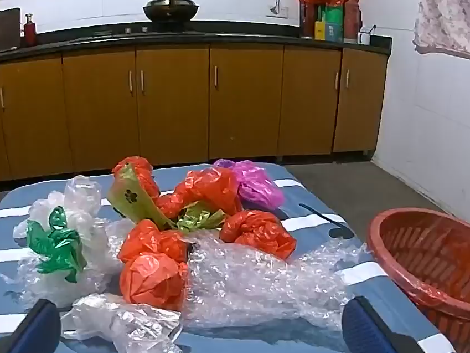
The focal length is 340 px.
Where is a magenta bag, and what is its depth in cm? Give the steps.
Location: (259, 190)
Opposite edges: (234, 162), (272, 209)
Size in pixels = √((272 - 234)² + (209 - 162)²) = 60 px
Physical size ≈ 9.4 cm
Depth = focal length · physical size / size in pixels = 340 · 9.4 / 60 = 53.3 cm
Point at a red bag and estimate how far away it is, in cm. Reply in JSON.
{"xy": [253, 228], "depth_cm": 38.1}
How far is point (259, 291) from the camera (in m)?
0.304
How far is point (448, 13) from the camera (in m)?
1.209
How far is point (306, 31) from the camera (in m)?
2.046
